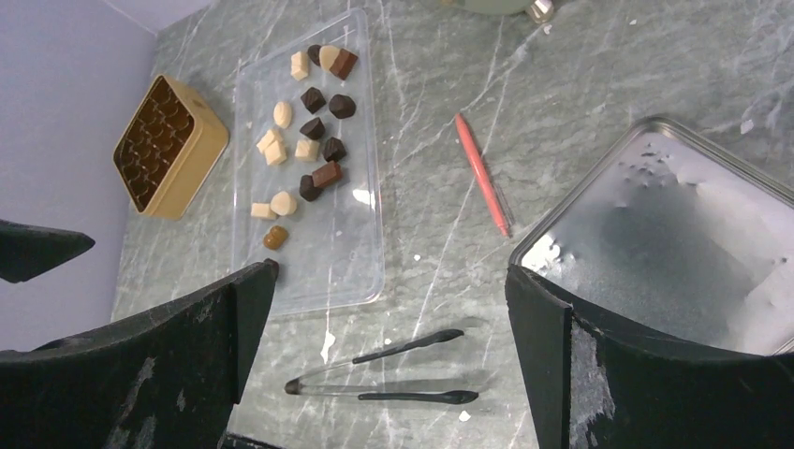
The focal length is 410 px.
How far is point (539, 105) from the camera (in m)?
0.395
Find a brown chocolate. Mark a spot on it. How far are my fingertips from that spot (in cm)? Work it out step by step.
Where the fingertips would meet: pixel (388, 273), depth ≈ 14.9 cm
Brown chocolate: pixel (326, 175), depth ≈ 49.3 cm
Forward = object depth - fingertip depth = 49.3 - 14.9 = 34.4 cm
Right of the fingertips ≈ -8.9 cm
Down from the fingertips ≈ -7.6 cm
Total distance = sqrt(forward^2 + right^2 + down^2) = sqrt(34.4^2 + (-8.9)^2 + (-7.6)^2) = 36.3 cm
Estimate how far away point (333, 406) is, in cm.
45.2
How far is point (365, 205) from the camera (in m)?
0.479
